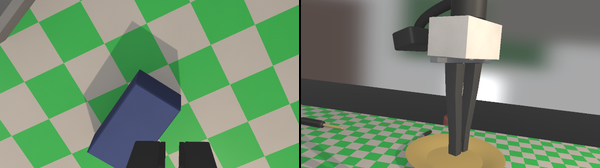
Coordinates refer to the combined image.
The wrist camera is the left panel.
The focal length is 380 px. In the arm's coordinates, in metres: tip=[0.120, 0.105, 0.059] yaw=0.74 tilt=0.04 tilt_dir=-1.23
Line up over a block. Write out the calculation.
Block: pixel (135, 120)
Going straight down, the gripper lands at: (177, 51)
Gap right in the picture ≈ -0.026 m
Gap up in the picture ≈ -0.039 m
Picture right, in the arm's axes = (cos(yaw), sin(yaw)) = (cos(0.74), sin(0.74)) = (0.738, 0.674)
Picture up, in the arm's axes = (-sin(yaw), cos(yaw)) = (-0.674, 0.738)
Move = gap right × picture right + gap up × picture up = -0.026 × (0.738, 0.674) + (-0.039) × (-0.674, 0.738) = (0.007, -0.046) m
Target = tip + move = (0.120, 0.105) + (0.007, -0.046) = (0.127, 0.059) m
Length of the move = √(0.007² + (-0.046)²) = 0.047 m
Lined up before the move (within 0.02 m)? 0.047 ≥ 0.02, so no
